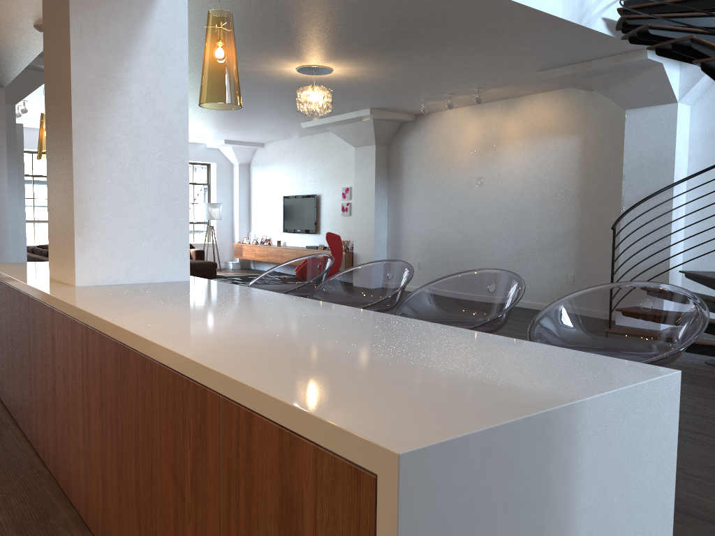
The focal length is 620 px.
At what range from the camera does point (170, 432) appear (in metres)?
1.67

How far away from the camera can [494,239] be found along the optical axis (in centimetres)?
923

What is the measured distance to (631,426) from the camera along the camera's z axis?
1.35 m

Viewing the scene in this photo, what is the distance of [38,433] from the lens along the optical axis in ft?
10.2

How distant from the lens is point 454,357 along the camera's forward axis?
1585 mm

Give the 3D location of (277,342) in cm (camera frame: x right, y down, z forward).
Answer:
(-23, 21, 175)

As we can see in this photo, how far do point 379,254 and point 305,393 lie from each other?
32.4 ft

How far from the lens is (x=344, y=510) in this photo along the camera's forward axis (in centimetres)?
104

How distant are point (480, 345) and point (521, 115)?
766 cm

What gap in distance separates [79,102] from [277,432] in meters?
2.49

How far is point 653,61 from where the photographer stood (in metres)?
6.43

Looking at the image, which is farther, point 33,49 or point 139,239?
point 33,49

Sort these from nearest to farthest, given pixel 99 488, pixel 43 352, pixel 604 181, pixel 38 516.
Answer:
1. pixel 99 488
2. pixel 38 516
3. pixel 43 352
4. pixel 604 181

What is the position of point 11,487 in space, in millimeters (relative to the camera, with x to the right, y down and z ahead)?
(-1544, 980, 2764)

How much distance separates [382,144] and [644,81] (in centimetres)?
493

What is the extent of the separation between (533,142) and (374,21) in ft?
12.7

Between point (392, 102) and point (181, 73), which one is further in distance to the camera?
point (392, 102)

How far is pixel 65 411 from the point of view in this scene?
103 inches

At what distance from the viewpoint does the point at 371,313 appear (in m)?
2.34

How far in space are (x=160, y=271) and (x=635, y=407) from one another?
2633 mm

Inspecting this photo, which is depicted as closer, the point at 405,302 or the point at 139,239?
the point at 405,302

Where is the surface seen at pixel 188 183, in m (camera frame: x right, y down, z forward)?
(-0.94, -0.47, 3.43)

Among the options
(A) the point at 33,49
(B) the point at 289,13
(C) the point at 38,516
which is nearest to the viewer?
(C) the point at 38,516
